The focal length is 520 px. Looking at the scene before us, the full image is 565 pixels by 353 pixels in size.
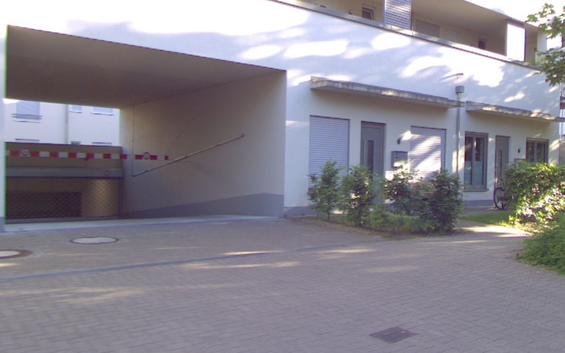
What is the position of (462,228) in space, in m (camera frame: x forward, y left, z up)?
(11.16, -3.95, -1.10)

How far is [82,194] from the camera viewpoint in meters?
30.9

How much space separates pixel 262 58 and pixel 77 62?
4.82m

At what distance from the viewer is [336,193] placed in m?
12.2

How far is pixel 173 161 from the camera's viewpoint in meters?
19.5

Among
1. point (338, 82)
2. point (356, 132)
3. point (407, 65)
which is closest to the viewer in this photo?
point (338, 82)

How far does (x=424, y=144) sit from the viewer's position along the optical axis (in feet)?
52.6

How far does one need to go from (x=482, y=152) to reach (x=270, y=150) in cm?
858

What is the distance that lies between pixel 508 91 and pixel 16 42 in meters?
15.4

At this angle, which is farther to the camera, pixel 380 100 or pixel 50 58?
pixel 380 100

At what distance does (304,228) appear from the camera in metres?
11.0

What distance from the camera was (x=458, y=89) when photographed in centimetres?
1678

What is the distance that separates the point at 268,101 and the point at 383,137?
11.7 ft

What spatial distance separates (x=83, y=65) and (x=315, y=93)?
607 centimetres

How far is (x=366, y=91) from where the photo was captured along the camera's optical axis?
14201 millimetres

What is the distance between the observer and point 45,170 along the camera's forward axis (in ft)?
74.0

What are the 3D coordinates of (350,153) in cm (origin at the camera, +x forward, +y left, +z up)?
(1434, -190, 60)

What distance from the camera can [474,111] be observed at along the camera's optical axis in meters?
17.2

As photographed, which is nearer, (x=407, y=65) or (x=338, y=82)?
(x=338, y=82)

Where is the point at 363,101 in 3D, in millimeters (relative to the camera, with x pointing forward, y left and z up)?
(14488, -2265, 2036)

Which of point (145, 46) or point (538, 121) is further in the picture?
point (538, 121)

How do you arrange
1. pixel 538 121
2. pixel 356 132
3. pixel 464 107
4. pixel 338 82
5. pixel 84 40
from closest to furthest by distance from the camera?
pixel 84 40 < pixel 338 82 < pixel 356 132 < pixel 464 107 < pixel 538 121

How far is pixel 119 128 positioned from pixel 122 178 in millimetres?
2247
